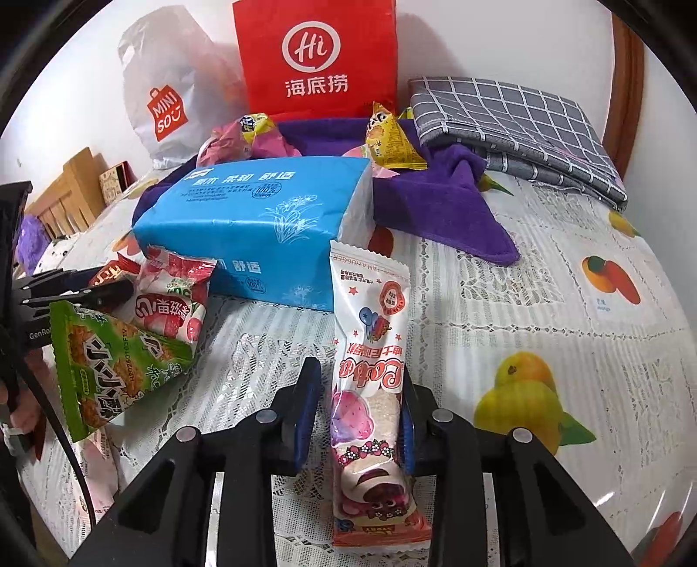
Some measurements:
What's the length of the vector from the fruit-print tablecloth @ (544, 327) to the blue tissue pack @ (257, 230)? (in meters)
~0.169m
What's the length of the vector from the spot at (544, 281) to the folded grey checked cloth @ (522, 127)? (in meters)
~0.277m
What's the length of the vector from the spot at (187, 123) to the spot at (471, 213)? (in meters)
~0.444m
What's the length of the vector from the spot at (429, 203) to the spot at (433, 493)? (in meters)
~0.171m
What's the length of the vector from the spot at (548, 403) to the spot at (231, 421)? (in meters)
~0.159m
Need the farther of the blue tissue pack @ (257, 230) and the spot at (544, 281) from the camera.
the spot at (544, 281)
